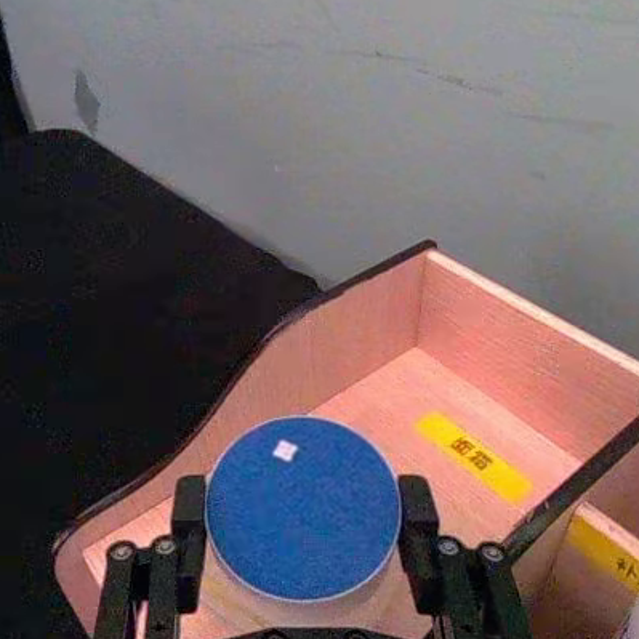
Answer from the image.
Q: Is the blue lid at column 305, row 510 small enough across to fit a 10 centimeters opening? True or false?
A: True.
